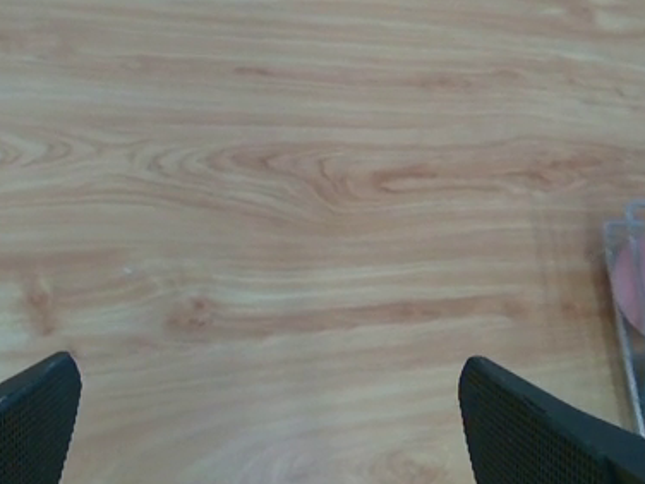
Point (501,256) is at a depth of 50 cm.
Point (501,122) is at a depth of 54 cm.
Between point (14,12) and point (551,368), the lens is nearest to point (14,12).
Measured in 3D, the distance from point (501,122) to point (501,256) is 11 cm.
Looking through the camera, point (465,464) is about 43 cm away.
